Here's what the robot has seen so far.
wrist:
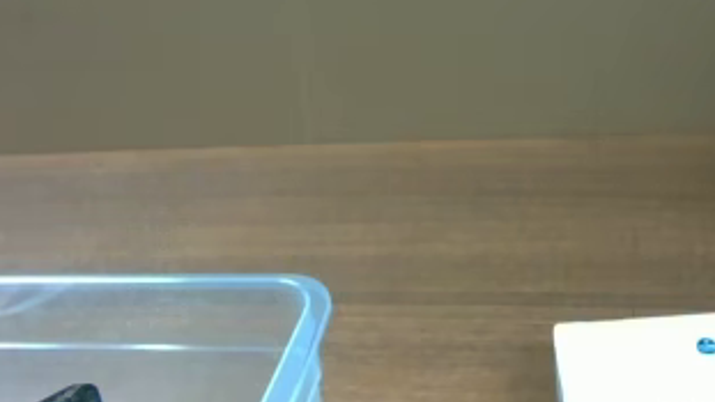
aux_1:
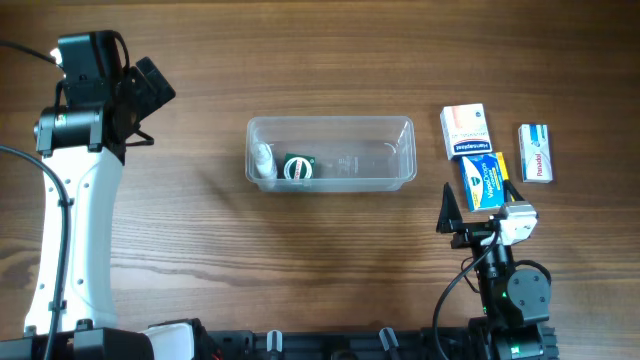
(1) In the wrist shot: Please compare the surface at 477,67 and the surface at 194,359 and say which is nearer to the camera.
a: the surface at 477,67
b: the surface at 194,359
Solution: b
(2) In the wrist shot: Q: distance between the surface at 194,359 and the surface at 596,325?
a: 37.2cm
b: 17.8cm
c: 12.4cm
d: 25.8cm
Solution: b
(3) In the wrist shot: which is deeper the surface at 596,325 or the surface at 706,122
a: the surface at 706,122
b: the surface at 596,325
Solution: a
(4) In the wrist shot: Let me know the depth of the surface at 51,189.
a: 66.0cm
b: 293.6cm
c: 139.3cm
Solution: a
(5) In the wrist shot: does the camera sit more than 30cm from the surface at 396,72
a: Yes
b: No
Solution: a
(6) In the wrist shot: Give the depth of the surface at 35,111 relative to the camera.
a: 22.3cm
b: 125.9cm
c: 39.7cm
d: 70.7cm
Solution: d
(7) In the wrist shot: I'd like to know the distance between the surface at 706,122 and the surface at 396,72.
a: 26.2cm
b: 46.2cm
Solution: a
